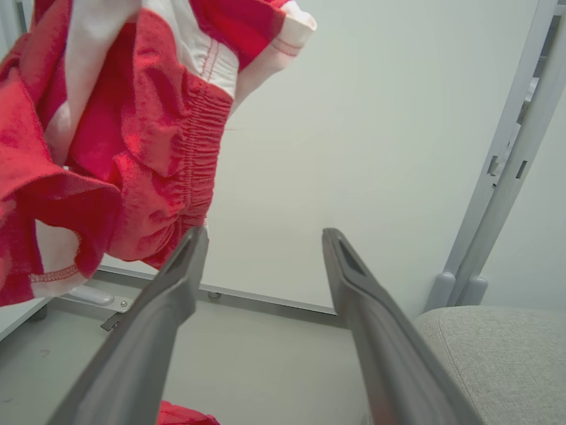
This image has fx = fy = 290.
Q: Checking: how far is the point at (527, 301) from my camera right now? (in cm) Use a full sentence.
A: Looking through the camera, the point at (527, 301) is about 69.0 centimeters away.
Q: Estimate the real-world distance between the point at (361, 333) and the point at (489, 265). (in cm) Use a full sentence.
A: The Euclidean distance from the point at (361, 333) to the point at (489, 265) measures 73.6 centimeters.
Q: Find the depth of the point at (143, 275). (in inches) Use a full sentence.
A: The distance between the lens and the point at (143, 275) is 31.7 inches.
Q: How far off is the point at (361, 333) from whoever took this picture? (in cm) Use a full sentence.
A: The distance between the lens and the point at (361, 333) is 7.6 centimeters.
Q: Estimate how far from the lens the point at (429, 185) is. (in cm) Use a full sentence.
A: The estimated depth of the point at (429, 185) from the camera is 61.5 centimeters.
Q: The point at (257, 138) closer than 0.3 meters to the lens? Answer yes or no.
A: No.
